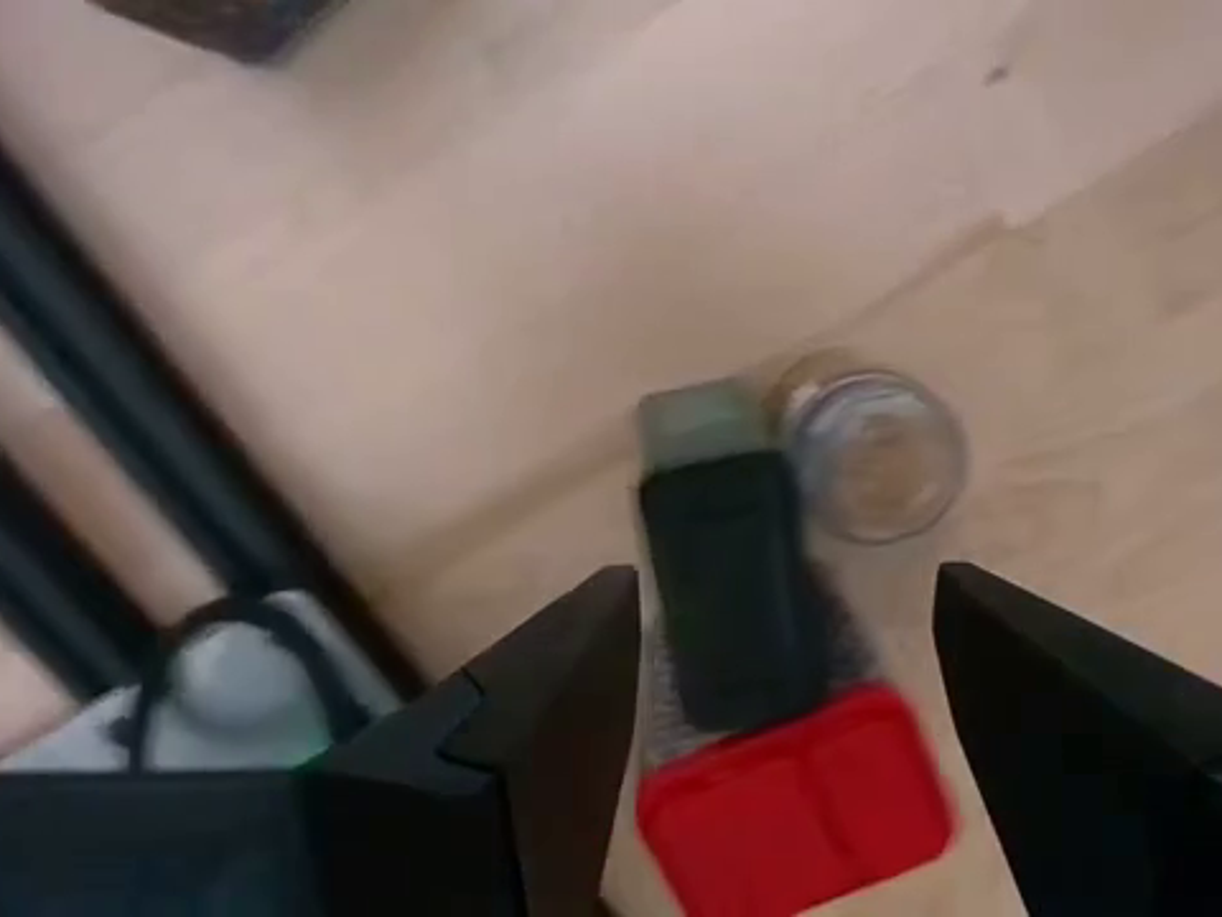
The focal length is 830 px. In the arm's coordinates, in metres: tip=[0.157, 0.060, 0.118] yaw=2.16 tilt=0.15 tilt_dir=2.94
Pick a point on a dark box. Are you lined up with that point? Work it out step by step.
Dark box: at (734, 584)
Spot straight below the gripper: (730, 508)
Gap right in the picture: about 0.001 m
Gap up in the picture: about -0.015 m
Picture right, in the arm's axes = (cos(yaw), sin(yaw)) = (cos(2.16), sin(2.16)) = (-0.556, 0.831)
Picture up, in the arm's axes = (-sin(yaw), cos(yaw)) = (-0.831, -0.556)
Move = gap right * picture right + gap up * picture up = 0.001 * (-0.556, 0.831) + (-0.015) * (-0.831, -0.556) = (0.012, 0.009) m
New position = tip + move = (0.157, 0.060) + (0.012, 0.009) = (0.169, 0.069) m
Length of the move = sqrt(0.012^2 + 0.009^2) = 0.015 m
Lined up (within 0.02 m)? 0.015 < 0.02, so yes
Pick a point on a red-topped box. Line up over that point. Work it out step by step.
Red-topped box: at (800, 796)
Spot straight below the gripper: (730, 508)
Gap right in the picture: about 0.015 m
Gap up in the picture: about -0.063 m
Picture right, in the arm's axes = (cos(yaw), sin(yaw)) = (cos(2.16), sin(2.16)) = (-0.556, 0.831)
Picture up, in the arm's axes = (-sin(yaw), cos(yaw)) = (-0.831, -0.556)
Move = gap right * picture right + gap up * picture up = 0.015 * (-0.556, 0.831) + (-0.063) * (-0.831, -0.556) = (0.044, 0.047) m
New position = tip + move = (0.157, 0.060) + (0.044, 0.047) = (0.201, 0.107) m
Length of the move = sqrt(0.044^2 + 0.047^2) = 0.064 m
Already lined up (within 0.02 m)? 0.064 >= 0.02, so no
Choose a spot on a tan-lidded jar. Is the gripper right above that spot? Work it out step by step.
Tan-lidded jar: at (871, 457)
Spot straight below the gripper: (730, 508)
Gap right in the picture: about 0.036 m
Gap up in the picture: about 0.003 m
Picture right, in the arm's axes = (cos(yaw), sin(yaw)) = (cos(2.16), sin(2.16)) = (-0.556, 0.831)
Picture up, in the arm's axes = (-sin(yaw), cos(yaw)) = (-0.831, -0.556)
Move = gap right * picture right + gap up * picture up = 0.036 * (-0.556, 0.831) + 0.003 * (-0.831, -0.556) = (-0.023, 0.028) m
New position = tip + move = (0.157, 0.060) + (-0.023, 0.028) = (0.134, 0.088) m
Length of the move = sqrt((-0.023)^2 + 0.028^2) = 0.036 m
Lined up (within 0.02 m)? 0.036 >= 0.02, so no
